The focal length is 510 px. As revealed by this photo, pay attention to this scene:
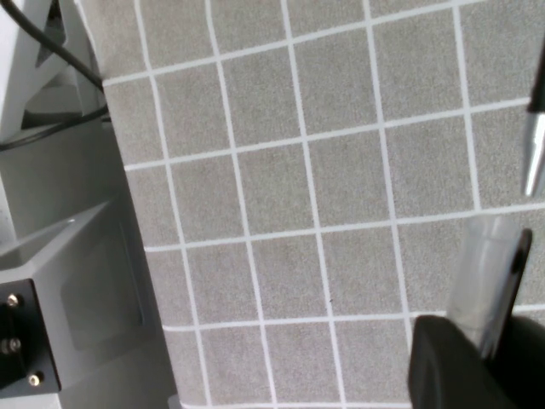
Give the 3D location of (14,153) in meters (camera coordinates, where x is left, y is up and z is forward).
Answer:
(0.201, 0.048, 0.408)

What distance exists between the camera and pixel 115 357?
16.32 inches

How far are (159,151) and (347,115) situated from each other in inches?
3.94

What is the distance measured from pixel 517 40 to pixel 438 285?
0.370 ft

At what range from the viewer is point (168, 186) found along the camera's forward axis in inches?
10.83

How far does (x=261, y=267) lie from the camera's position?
26.9 cm

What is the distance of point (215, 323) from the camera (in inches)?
11.08

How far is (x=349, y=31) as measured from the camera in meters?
0.24

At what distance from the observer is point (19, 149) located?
41.2 centimetres

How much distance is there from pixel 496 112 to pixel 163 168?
0.16m

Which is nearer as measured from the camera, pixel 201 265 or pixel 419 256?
pixel 419 256

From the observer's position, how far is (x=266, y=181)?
0.26 meters

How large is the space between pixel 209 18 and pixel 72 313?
0.713 feet

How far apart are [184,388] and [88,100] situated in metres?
0.26

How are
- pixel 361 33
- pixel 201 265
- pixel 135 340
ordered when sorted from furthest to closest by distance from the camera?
pixel 135 340 > pixel 201 265 > pixel 361 33

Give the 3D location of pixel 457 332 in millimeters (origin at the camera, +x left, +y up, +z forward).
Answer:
(-37, -23, 104)

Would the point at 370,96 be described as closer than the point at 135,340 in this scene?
Yes

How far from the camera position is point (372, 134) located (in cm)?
24.2

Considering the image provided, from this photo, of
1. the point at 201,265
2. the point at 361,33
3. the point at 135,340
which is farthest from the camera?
the point at 135,340

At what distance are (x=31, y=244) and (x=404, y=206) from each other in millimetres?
300

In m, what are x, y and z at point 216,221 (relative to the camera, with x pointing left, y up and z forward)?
(0.028, -0.003, 0.271)

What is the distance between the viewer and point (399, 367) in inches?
10.14

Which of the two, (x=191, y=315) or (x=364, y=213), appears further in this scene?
(x=191, y=315)
